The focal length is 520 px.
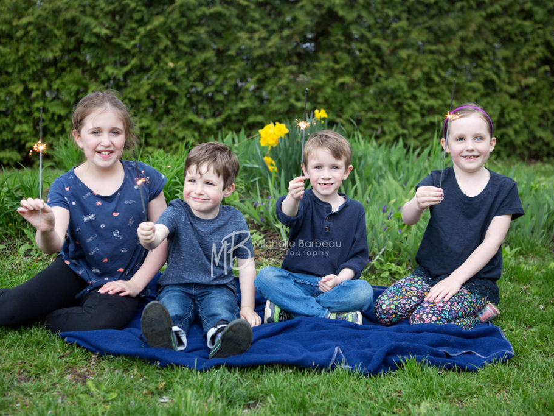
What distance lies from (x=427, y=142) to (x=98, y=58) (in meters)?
3.77

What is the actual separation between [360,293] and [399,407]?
2.34 feet

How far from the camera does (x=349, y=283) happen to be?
255 cm

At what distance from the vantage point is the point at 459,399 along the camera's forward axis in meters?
1.99

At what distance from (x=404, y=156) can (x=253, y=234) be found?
1.78 meters

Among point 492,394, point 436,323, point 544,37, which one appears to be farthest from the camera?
point 544,37

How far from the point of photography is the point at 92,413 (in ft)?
5.77

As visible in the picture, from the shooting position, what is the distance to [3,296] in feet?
7.57

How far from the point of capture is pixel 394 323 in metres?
2.64

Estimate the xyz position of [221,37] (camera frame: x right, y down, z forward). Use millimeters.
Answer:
(-579, -1781, 5408)

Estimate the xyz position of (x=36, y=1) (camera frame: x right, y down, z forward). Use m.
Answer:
(-2.40, -2.06, 5.14)

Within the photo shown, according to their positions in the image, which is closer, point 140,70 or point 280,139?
point 280,139

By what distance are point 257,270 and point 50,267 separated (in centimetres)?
128

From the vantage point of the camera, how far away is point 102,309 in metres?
2.35

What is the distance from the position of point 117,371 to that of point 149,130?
3636 mm

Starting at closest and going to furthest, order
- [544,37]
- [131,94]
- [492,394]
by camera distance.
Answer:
[492,394]
[131,94]
[544,37]

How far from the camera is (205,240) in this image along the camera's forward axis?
97.3 inches

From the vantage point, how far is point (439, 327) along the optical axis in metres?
2.42

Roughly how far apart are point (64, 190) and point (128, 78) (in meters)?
3.20

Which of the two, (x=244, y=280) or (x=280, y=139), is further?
(x=280, y=139)

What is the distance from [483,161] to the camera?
264 cm

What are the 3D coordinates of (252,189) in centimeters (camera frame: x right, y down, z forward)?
(-20, -15, 415)

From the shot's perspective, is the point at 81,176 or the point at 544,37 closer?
the point at 81,176
